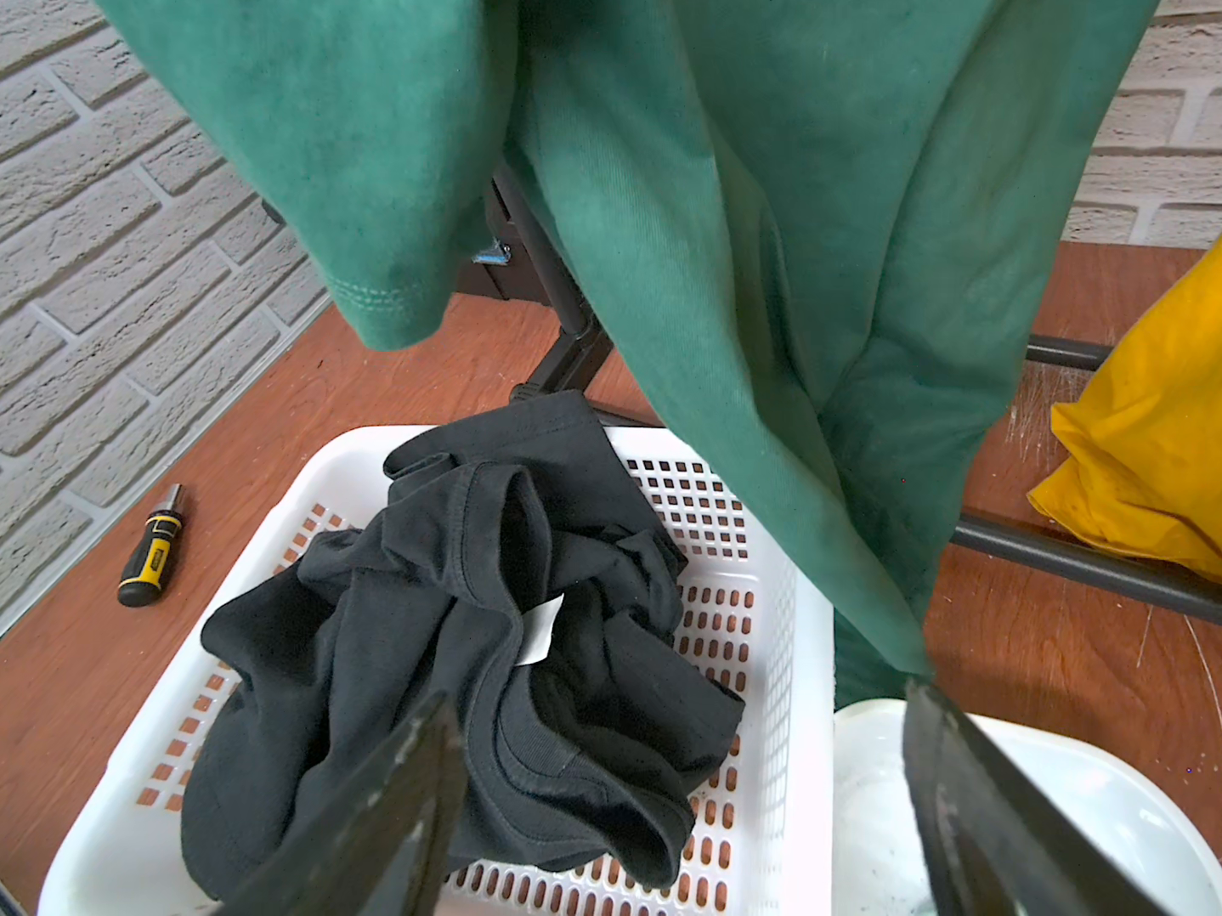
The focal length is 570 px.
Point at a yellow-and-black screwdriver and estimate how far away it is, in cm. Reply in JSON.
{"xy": [152, 548], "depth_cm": 49.8}
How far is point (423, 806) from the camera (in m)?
0.07
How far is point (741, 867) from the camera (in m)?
0.28
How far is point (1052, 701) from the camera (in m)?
0.32
